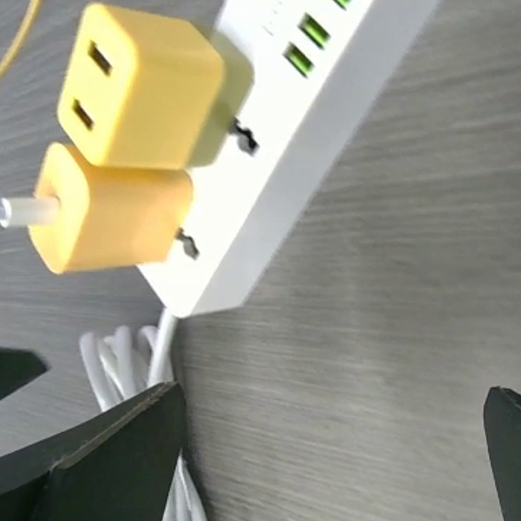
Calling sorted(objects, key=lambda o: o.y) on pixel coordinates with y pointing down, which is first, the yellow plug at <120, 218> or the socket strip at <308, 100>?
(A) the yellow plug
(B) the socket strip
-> (B) the socket strip
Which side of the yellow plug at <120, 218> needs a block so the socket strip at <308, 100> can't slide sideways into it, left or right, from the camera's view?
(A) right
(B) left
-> (A) right
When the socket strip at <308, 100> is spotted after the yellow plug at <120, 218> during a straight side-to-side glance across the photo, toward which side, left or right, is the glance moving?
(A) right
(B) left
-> (A) right
